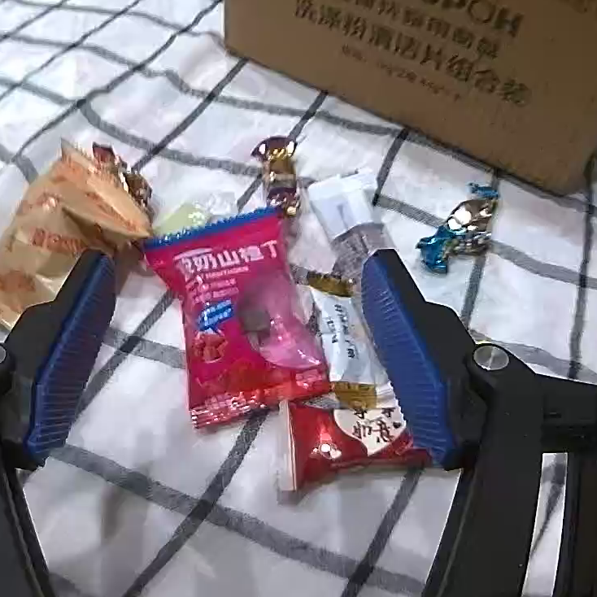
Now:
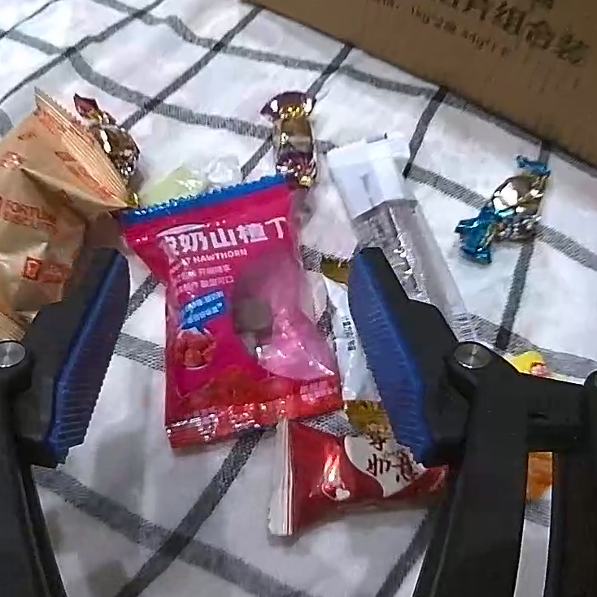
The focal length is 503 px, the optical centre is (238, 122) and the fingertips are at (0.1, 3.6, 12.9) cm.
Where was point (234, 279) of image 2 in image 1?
[239, 291]
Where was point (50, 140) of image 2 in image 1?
[77, 182]
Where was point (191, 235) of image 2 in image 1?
[202, 257]
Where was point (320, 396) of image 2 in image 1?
[312, 381]
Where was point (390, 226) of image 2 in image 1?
[362, 245]
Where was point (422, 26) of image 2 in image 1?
[386, 76]
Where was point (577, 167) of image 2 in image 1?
[526, 189]
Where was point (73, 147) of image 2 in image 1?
[98, 188]
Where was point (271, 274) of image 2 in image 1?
[266, 287]
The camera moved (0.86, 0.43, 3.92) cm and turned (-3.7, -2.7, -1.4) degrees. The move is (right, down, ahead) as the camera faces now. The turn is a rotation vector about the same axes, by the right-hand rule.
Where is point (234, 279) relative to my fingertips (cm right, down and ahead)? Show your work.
In image 1: (239, 291)
Lens distortion: small
Without the rotation = (239, 291) rotated by (3.7, 2.7, 1.4) degrees = (259, 256)
Parallax in x = 259 − 234 = 25 px
Pixels from centre = 259 − 238 = 21 px
Depth = (focal length × move right − pixels from centre × move ahead) ÷ parallax = (503 × 0.86 − 21 × 3.92) ÷ 25 = (432.58 − 82.32) ÷ 25 = 350.26 ÷ 25 = 14.0 cm
Right of the camera = (x − centre x) × depth ÷ focal length = (234 − 238) × 14.0 ÷ 503 = -0.1 cm
Down from the camera = (y − centre y) × depth ÷ focal length = (279 − 122) × 14.0 ÷ 503 = 4.4 cm
From the fingertips = (right, down, depth) − fingertips = (-0.1, 4.4, 14.0) − (0.1, 3.6, 12.9) = (-0.2, 0.8, 1.1) cm
Between the fingers? maybe
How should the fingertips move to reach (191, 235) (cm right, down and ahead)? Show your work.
In image 1: (202, 257)
Lens distortion: small
Without the rotation = (202, 257) rotated by (3.7, 2.7, 1.4) degrees = (223, 222)
Parallax in x = 223 − 191 = 32 px
Pixels from centre = 223 − 238 = -15 px
Depth = (focal length × move right − pixels from centre × move ahead) ÷ parallax = (503 × 0.86 − (-15) × 3.92) ÷ 32 = (432.58 − (-58.8)) ÷ 32 = 491.38 ÷ 32 = 15.4 cm
Right of the camera = (x − centre x) × depth ÷ focal length = (191 − 238) × 15.4 ÷ 503 = -1.4 cm
Down from the camera = (y − centre y) × depth ÷ focal length = (235 − 122) × 15.4 ÷ 503 = 3.5 cm
From the fingertips = (right, down, depth) − fingertips = (-1.4, 3.5, 15.4) − (0.1, 3.6, 12.9) = (-1.5, -0.1, 2.5) cm
Between the fingers? no
